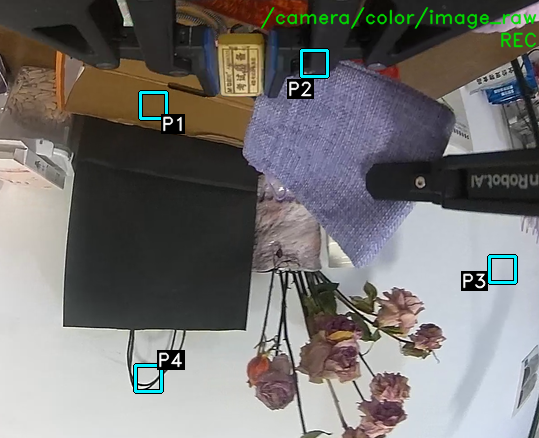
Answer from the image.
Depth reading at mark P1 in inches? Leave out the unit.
15.4
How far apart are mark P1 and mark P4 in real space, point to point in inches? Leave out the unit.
16.3
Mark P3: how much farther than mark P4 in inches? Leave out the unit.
25.4
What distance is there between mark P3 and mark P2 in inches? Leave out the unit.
55.8
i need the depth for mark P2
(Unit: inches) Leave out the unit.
3.3
